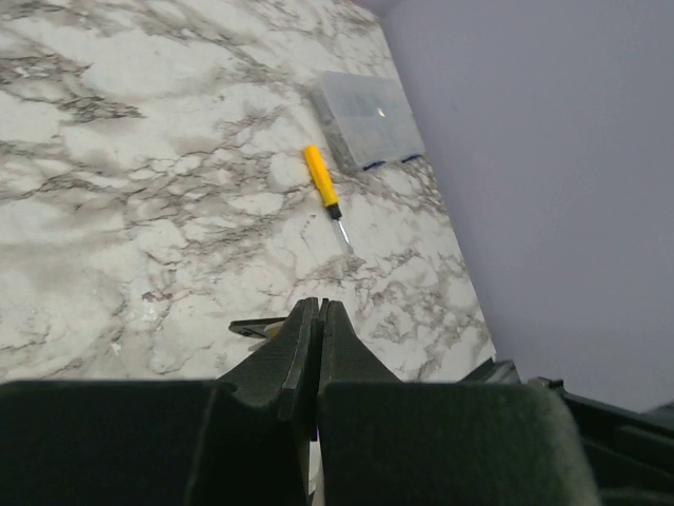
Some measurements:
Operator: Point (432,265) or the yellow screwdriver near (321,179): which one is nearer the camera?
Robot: The yellow screwdriver near (321,179).
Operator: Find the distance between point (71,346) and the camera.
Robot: 28.1 cm.
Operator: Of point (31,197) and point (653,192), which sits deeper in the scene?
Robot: Point (653,192).
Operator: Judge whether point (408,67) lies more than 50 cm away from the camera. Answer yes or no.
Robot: Yes.
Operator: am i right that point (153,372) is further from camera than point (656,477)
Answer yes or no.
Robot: Yes.
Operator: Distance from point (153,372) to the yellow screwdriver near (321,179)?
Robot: 30.0 cm.
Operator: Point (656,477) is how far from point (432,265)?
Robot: 53.4 cm.
